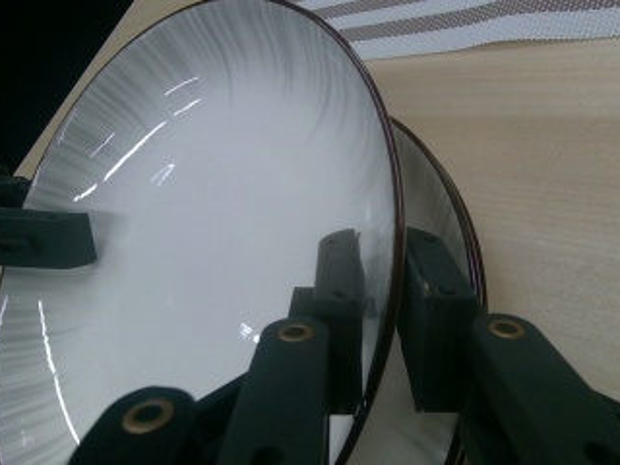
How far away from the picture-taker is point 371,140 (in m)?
0.112

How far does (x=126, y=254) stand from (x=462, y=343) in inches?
6.29

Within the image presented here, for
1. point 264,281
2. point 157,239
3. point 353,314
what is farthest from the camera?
point 157,239

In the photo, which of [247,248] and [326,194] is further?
[247,248]

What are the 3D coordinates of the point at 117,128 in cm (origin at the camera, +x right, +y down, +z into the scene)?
(-8.5, -4.6, 19.2)

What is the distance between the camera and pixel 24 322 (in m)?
0.188

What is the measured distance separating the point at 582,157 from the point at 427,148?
5.2 cm

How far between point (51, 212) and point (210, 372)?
0.303 ft

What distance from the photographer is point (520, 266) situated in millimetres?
132

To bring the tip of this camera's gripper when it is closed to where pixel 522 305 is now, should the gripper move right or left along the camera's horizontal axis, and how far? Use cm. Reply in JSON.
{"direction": "right", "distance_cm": 5.0}

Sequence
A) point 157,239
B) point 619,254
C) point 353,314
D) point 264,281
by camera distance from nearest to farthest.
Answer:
point 353,314 → point 619,254 → point 264,281 → point 157,239

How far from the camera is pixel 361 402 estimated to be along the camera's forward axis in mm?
74

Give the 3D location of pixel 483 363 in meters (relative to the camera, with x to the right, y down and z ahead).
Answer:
(0.026, 0.019, 0.061)

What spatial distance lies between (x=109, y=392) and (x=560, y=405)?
174 mm

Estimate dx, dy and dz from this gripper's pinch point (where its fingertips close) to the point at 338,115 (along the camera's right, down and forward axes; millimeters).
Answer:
(-7, -43, 21)

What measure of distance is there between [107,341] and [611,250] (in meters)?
0.191

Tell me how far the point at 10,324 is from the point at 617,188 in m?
0.238

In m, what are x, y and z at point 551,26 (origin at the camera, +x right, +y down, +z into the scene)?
(0.098, -0.084, 0.164)

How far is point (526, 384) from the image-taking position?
5.4 cm

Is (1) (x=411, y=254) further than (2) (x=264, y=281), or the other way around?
(2) (x=264, y=281)

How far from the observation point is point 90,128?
192 mm

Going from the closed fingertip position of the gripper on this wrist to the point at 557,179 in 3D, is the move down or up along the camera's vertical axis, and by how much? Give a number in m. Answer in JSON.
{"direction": "up", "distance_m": 0.025}

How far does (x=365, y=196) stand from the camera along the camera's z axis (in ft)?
0.381

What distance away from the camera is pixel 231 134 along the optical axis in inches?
6.93

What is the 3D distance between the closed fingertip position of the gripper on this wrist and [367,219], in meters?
0.010

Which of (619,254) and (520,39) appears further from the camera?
(520,39)

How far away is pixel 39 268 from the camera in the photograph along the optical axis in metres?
0.180
